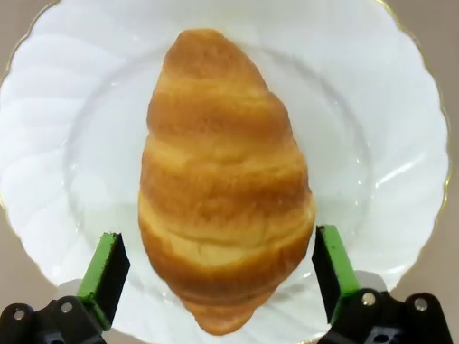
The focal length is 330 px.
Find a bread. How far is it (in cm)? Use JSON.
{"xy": [227, 204], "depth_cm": 10.3}
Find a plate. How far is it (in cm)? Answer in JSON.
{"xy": [330, 49], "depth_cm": 10.7}
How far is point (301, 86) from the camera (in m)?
0.11
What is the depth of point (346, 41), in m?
0.10
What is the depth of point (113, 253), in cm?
12.7
